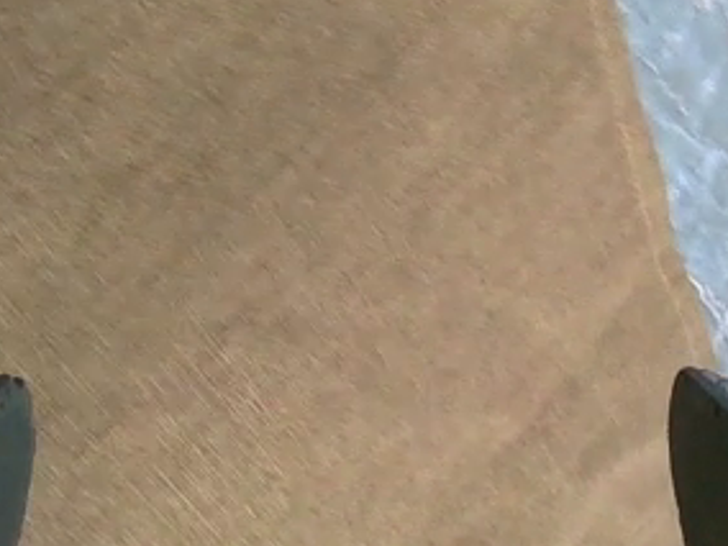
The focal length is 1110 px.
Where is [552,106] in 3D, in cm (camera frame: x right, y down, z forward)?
(4.4, -3.9, 25.9)

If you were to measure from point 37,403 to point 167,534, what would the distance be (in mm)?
48

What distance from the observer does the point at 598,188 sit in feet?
0.929

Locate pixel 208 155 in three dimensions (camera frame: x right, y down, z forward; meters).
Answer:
(-0.028, -0.022, 0.202)

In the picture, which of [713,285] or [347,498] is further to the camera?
[713,285]

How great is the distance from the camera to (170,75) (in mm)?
190

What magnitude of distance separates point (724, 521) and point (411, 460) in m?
0.153

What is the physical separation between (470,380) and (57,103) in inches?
5.40

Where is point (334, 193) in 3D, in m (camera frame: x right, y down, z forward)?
(-0.006, -0.016, 0.225)

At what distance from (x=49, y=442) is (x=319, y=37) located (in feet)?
0.296

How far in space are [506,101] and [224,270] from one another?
0.078m

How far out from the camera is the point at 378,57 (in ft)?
0.718

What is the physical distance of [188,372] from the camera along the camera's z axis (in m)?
0.219

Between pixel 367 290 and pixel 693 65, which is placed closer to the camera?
pixel 367 290

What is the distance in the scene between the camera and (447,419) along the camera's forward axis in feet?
0.915

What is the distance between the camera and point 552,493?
32.4 cm

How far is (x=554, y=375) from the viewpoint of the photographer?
0.993ft

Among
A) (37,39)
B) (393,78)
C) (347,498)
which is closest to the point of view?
(37,39)

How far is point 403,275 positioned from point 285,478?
0.171 feet

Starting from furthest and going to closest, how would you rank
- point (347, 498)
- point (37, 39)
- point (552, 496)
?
point (552, 496), point (347, 498), point (37, 39)

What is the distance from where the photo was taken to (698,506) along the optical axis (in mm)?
137

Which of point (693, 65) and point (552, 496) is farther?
point (552, 496)

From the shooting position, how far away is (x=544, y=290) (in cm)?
28.4
